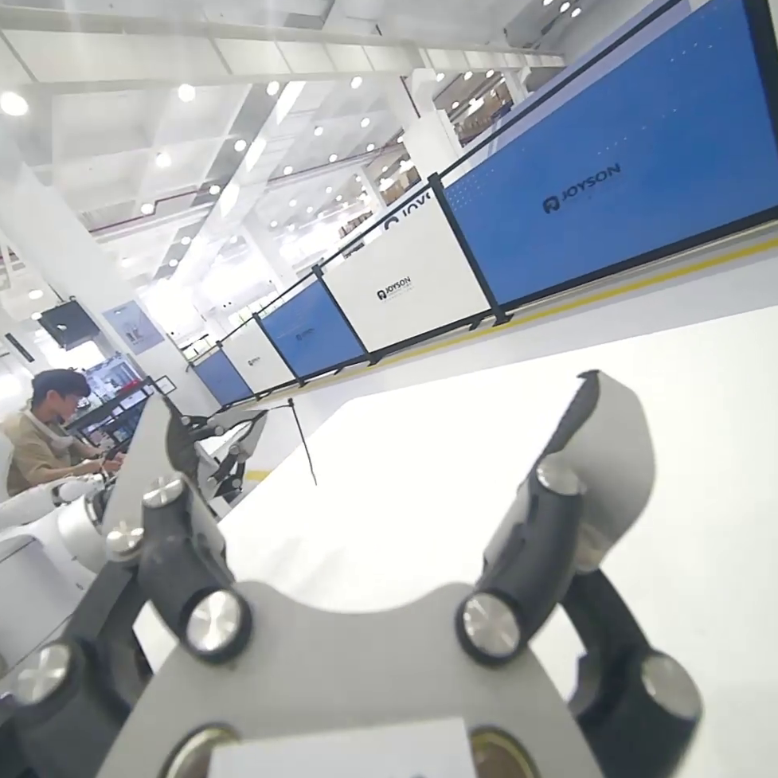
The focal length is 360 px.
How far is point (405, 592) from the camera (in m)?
0.33
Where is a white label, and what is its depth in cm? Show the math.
Pixel: (400, 769)
Endpoints: (209, 768), (473, 768)
Apparent size = 473 - 209 = 264 px
True size ≈ 3.2 cm
Distance from the camera = focal length × true size / apparent size = 360 × 3.2 / 264 = 4.4 cm
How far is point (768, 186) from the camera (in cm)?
147.6
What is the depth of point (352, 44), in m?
4.54
